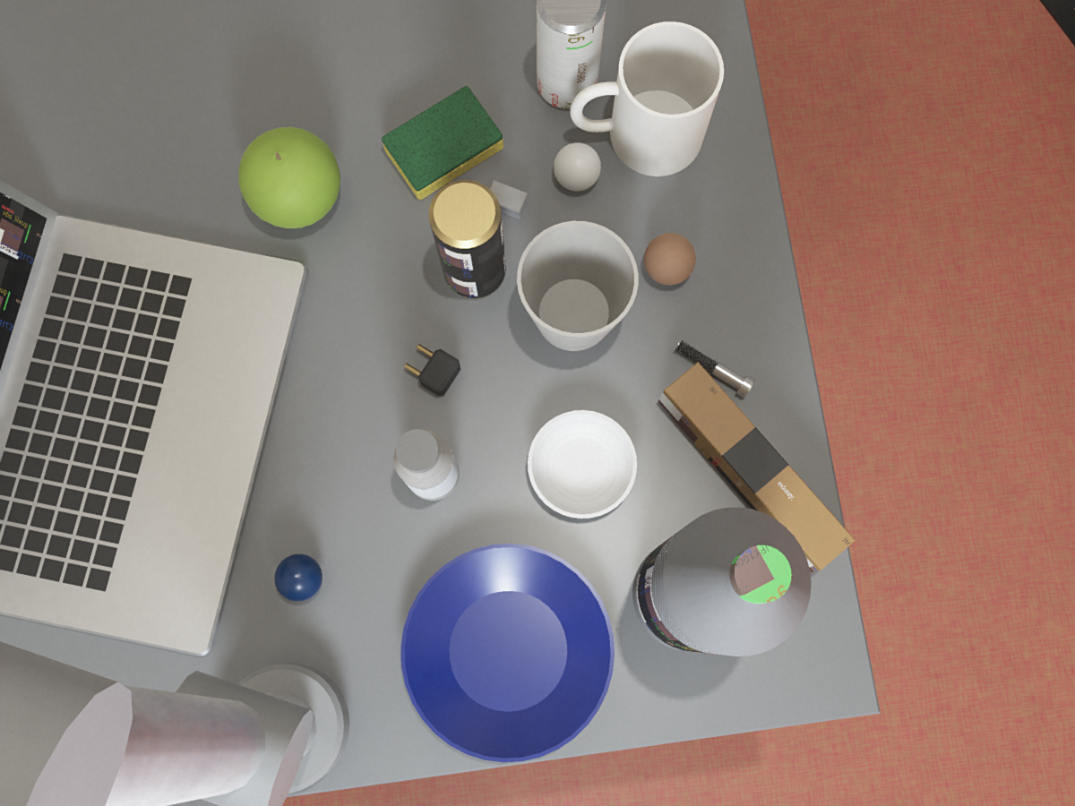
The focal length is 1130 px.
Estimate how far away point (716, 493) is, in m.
0.917
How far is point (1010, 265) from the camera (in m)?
1.669
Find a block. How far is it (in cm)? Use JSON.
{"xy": [510, 199], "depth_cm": 95.0}
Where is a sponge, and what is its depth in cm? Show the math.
Location: (442, 142)
Edge pixels: (399, 169), (488, 114)
Size in pixels = sqrt((488 - 399)^2 + (169 - 114)^2) = 105 px
Actual size: about 8.9 cm
Depth = focal length * actual size / size in pixels = 1130 * 8.9 / 105 = 95.8 cm
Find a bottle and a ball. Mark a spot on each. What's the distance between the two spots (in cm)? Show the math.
Bottle: pixel (426, 464), depth: about 79.8 cm
Ball: pixel (669, 259), depth: about 91.4 cm
Gap in the image plane: about 24.4 cm
Depth gap = 91.4 - 79.8 = 11.6 cm
Distance = sqrt(gap in the image plane^2 + depth gap^2) = sqrt(24.4^2 + 11.6^2) = 27.0 cm
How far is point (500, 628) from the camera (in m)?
0.892
